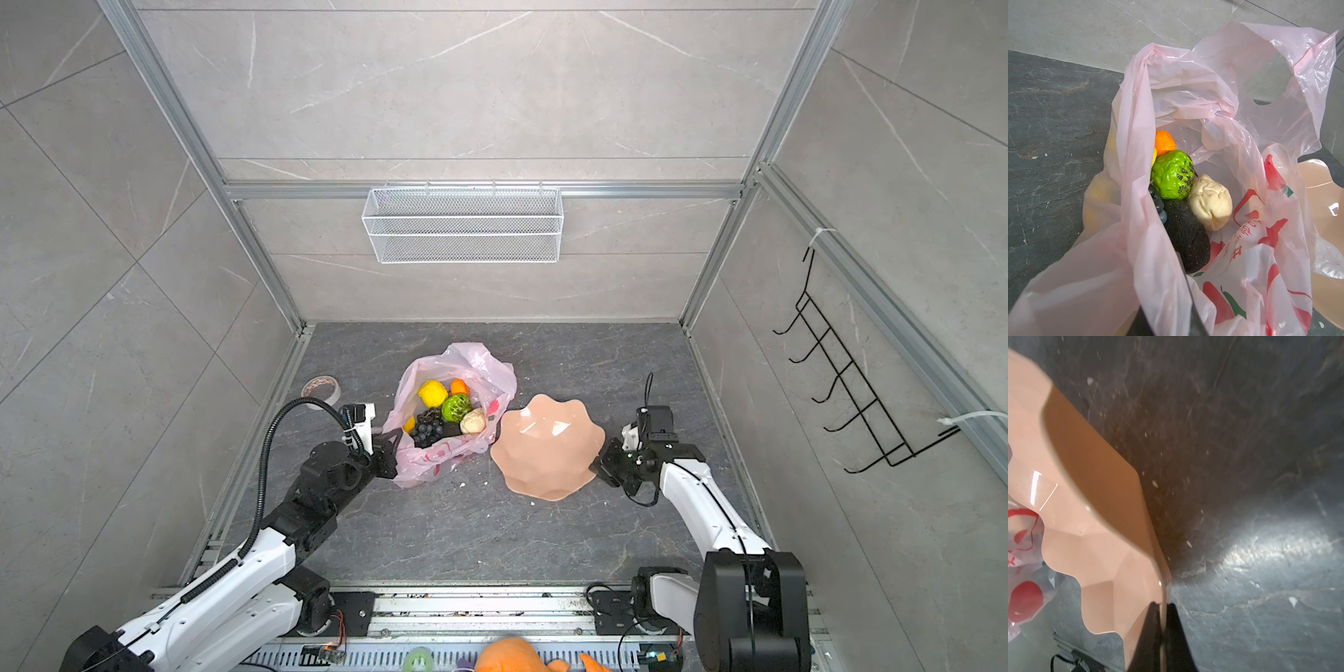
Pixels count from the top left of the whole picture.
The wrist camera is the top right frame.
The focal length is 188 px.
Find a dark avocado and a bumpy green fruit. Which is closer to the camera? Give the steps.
Dark avocado: at (1186, 232), depth: about 21.4 cm
Bumpy green fruit: at (1172, 174), depth: about 24.9 cm
Compare the depths: 21.4 < 24.9
Closer: dark avocado
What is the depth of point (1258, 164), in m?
0.215
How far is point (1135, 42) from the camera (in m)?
0.475
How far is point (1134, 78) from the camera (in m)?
0.128
